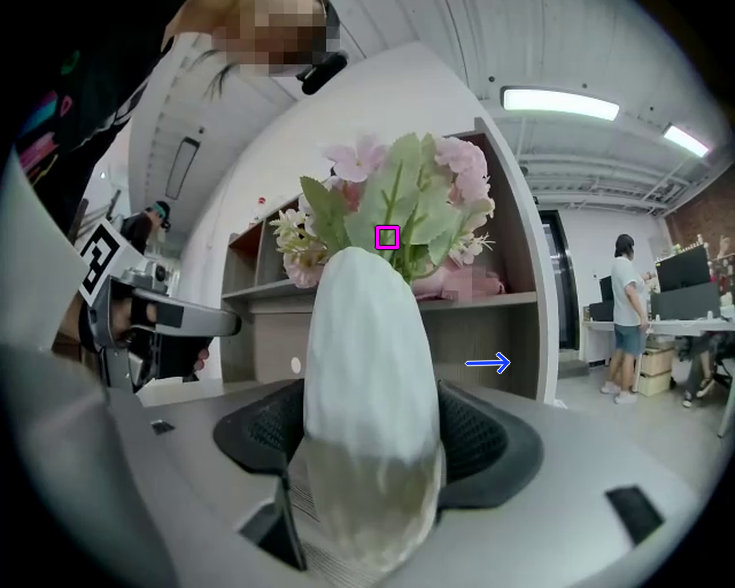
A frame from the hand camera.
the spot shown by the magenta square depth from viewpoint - 7.2 centimeters
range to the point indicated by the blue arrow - 27.1 centimeters
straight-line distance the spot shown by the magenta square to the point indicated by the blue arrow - 36.3 centimeters
